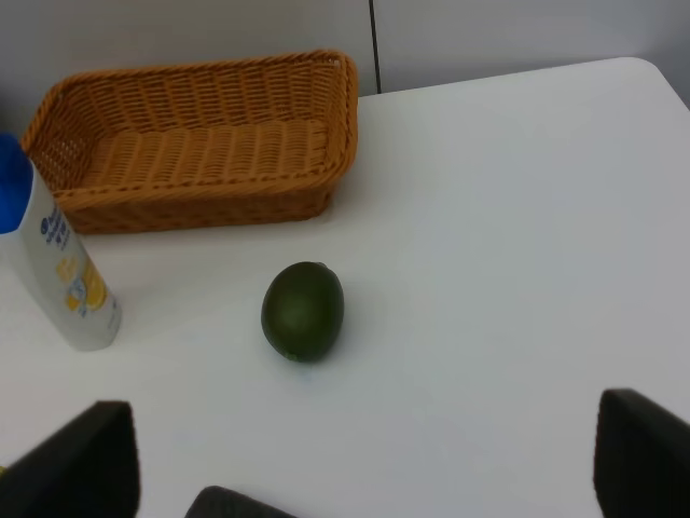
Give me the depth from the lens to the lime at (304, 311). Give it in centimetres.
The camera sees the lime at (304, 311) at a depth of 43.0 cm.
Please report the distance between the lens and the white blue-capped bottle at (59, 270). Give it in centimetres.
In camera coordinates, the white blue-capped bottle at (59, 270) has a depth of 42.2 cm.
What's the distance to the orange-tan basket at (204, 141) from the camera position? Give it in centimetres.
The photo places the orange-tan basket at (204, 141) at a depth of 63.8 cm.
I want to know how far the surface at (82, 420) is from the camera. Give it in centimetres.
The camera sees the surface at (82, 420) at a depth of 10.2 cm.
